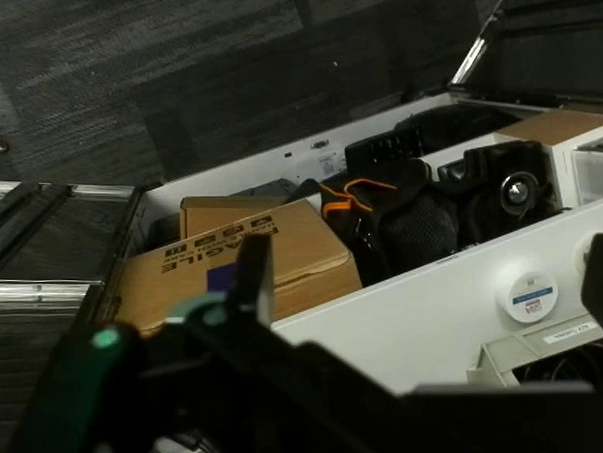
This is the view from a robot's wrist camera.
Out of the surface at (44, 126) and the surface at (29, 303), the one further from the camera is the surface at (44, 126).
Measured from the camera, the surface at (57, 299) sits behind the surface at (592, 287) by 649 millimeters.
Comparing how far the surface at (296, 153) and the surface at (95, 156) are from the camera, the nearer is the surface at (296, 153).
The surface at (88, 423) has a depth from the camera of 86 millimeters.
